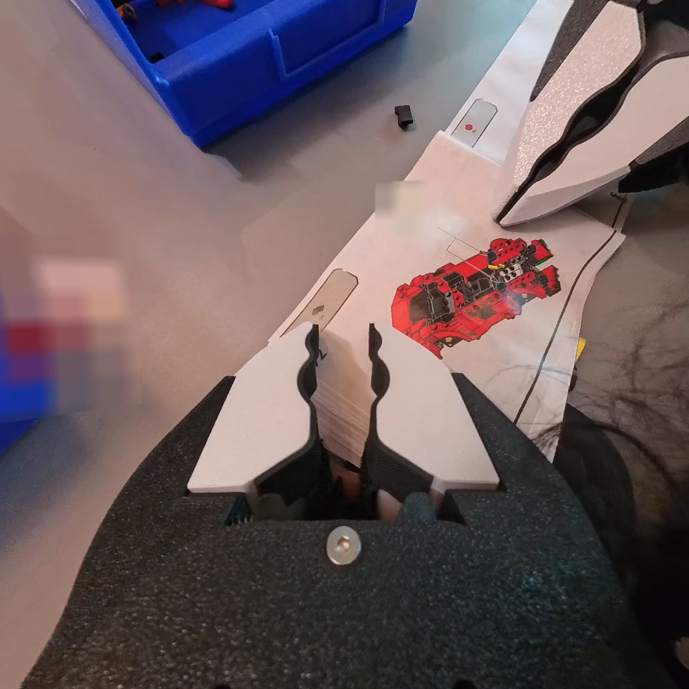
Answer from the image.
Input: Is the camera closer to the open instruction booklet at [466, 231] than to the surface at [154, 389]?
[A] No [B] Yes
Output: A
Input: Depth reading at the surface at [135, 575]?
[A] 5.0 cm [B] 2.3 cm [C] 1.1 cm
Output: A
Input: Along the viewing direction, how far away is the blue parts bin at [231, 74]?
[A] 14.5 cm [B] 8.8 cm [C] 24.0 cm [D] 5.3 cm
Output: A
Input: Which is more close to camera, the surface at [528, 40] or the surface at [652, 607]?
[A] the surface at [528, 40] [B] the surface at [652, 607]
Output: B
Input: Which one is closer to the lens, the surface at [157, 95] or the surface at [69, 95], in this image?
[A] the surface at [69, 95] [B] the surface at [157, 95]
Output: B
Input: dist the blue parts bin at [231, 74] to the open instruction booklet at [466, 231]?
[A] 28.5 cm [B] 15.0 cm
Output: B
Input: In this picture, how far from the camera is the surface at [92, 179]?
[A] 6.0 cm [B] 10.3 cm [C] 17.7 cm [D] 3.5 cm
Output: C
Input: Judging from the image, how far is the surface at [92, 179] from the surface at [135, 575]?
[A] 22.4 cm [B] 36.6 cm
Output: A
